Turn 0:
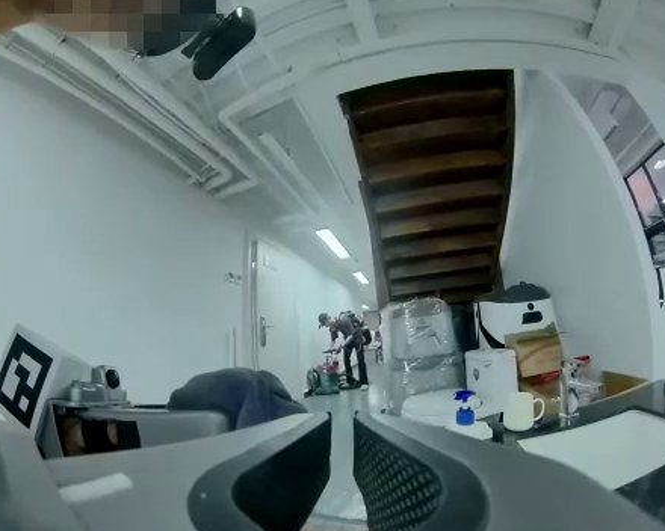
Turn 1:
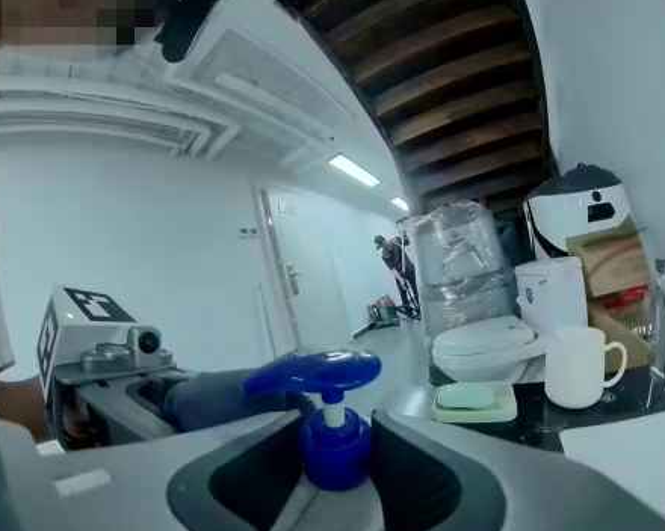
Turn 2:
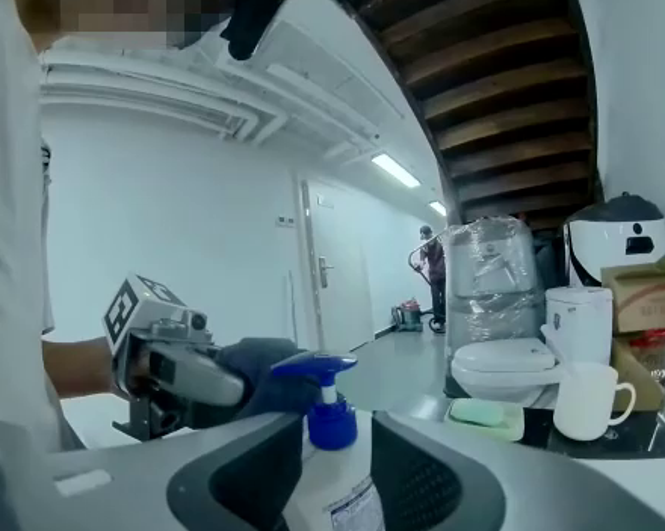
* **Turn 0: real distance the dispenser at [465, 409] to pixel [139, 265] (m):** 1.83
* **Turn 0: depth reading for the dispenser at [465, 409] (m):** 0.29
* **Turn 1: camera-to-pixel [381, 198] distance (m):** 4.58
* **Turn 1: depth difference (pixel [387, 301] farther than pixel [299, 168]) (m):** 0.78
